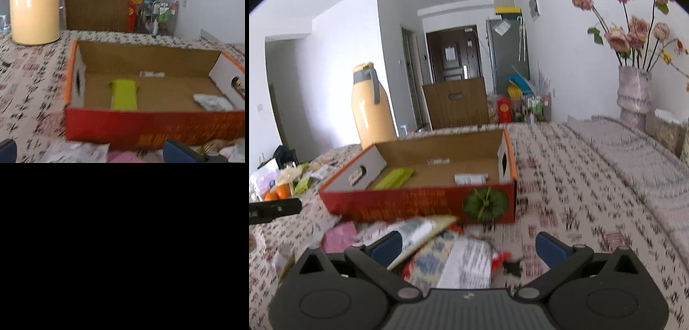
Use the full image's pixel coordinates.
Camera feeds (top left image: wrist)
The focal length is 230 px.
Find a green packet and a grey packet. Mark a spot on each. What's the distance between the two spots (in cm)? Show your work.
Green packet: at (124, 94), depth ≈ 36.1 cm
Grey packet: at (213, 101), depth ≈ 36.9 cm
Gap in the image plane ≈ 16.6 cm
Depth gap = 36.9 − 36.1 = 0.8 cm
Distance = √(gap in the image plane² + depth gap²) = √(16.6² + 0.8²) = 16.6 cm
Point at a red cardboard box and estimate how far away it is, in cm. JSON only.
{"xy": [172, 127], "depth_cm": 25.5}
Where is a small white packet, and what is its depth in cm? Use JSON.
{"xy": [151, 74], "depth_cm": 46.8}
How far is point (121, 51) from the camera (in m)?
0.445
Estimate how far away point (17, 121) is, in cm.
32.0
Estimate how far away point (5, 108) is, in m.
0.347
